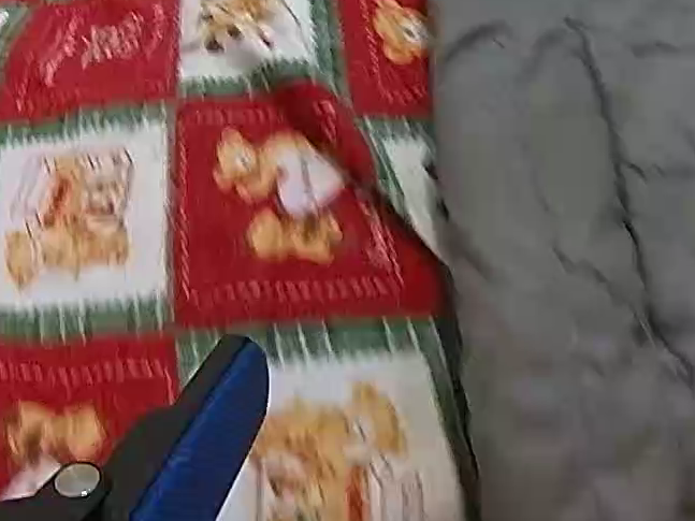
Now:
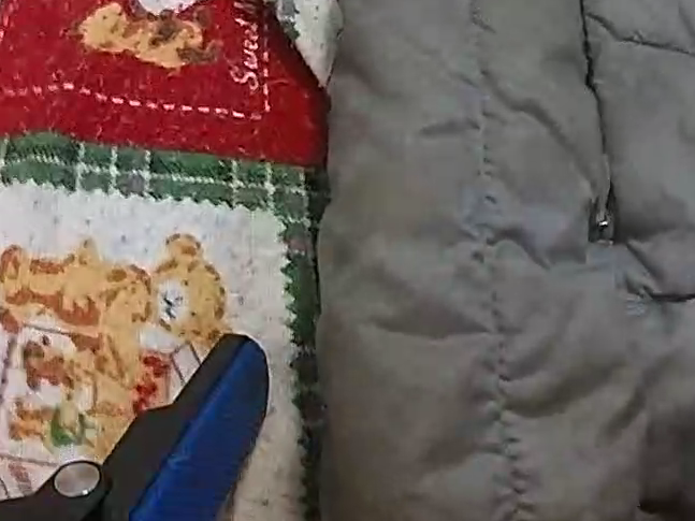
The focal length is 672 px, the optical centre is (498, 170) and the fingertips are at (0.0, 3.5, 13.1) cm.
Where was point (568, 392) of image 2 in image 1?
[630, 454]
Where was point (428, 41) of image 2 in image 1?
[512, 236]
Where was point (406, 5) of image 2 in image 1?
[492, 207]
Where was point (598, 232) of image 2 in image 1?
[641, 336]
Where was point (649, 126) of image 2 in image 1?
[671, 251]
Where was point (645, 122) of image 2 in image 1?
[668, 249]
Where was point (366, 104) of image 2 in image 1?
[478, 284]
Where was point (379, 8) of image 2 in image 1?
[473, 211]
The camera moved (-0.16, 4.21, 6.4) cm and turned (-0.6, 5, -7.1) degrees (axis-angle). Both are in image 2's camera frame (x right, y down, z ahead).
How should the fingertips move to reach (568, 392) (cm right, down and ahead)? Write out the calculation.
Match in image 1: (630, 454)
Lens distortion: too large to triangulate
Depth by eye ≈ 11.0 cm
Right of the camera ≈ 1.2 cm
Down from the camera ≈ 3.8 cm
Offset = (right, down, depth) − fingertips = (1.2, 3.8, 11.0) − (0.0, 3.5, 13.1) = (1.2, 0.3, -2.1) cm
Would closing now pinch that exact spot? yes
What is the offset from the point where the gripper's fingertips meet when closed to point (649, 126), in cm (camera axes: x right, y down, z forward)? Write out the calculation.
Match in image 1: (671, 251)
Lens distortion: small
Corrected for the turn = (671, 251) rotated by (0.6, -5, 7.1) degrees = (599, 259)
Disparity in y = 259 − 126 = 133 px
Pixels from centre = 259 − 170 = 89 px
Depth = (focal length × move down − pixels from centre × move ahead) ÷ disparity = (672 × 4.21 − 89 × 6.4) ÷ 133 = (2829.12 − 569.6) ÷ 133 = 2259.52 ÷ 133 = 17.0 cm
Right of the camera = (x − centre x) × depth ÷ focal length = (649 − 498) × 17.0 ÷ 672 = 3.8 cm
Down from the camera = (y − centre y) × depth ÷ focal length = (126 − 170) × 17.0 ÷ 672 = -1.1 cm
Offset = (right, down, depth) − fingertips = (3.8, -1.1, 17.0) − (0.0, 3.5, 13.1) = (3.8, -4.6, 3.9) cm
Would closing now pinch that exact spot? no
